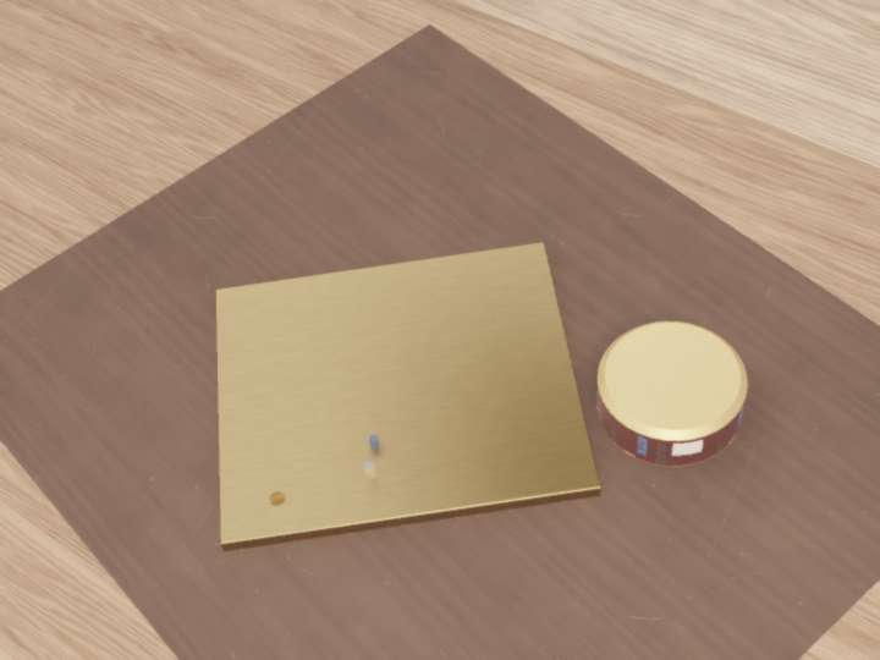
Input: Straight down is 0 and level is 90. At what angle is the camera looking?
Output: 39°
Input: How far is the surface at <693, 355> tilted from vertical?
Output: 90°
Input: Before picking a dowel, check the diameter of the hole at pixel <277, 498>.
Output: 1 centimetre
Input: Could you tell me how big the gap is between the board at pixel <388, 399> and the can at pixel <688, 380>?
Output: 1 centimetre
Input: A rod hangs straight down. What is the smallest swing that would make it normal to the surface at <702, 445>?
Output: 90°
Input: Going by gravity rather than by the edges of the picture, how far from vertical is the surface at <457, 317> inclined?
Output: 90°
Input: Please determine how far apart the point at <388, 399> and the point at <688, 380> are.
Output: 18 centimetres
